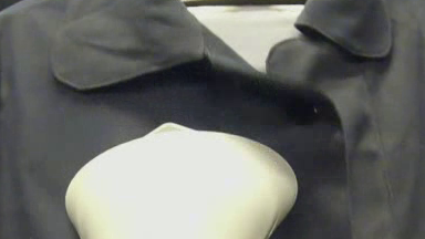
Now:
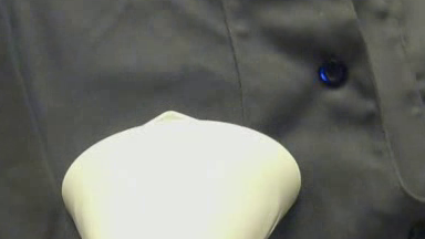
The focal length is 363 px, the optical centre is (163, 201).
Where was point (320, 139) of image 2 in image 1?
out of view
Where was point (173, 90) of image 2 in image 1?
out of view
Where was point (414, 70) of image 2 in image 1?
out of view
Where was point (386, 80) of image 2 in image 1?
out of view
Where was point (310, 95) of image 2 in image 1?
out of view
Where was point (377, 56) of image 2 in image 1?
out of view
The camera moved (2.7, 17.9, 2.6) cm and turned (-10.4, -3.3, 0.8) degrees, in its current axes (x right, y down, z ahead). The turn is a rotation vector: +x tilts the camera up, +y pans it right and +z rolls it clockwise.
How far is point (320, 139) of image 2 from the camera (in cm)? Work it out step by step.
Match in image 1: out of view, so can't triangulate
Estimated depth: about 16.9 cm
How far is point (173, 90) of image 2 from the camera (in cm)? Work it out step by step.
Match in image 1: out of view, so can't triangulate
Estimated depth: about 17.5 cm
